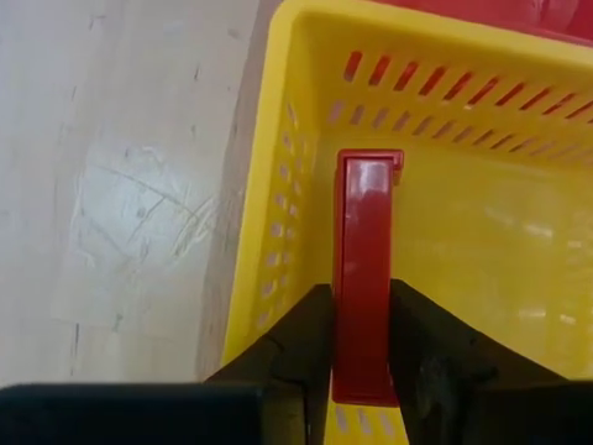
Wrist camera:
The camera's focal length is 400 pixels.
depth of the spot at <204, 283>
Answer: 13.7 cm
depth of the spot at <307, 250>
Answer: 13.5 cm
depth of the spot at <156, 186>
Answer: 13.8 cm
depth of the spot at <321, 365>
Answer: 7.1 cm
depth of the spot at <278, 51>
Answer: 8.2 cm
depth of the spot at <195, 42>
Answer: 14.2 cm
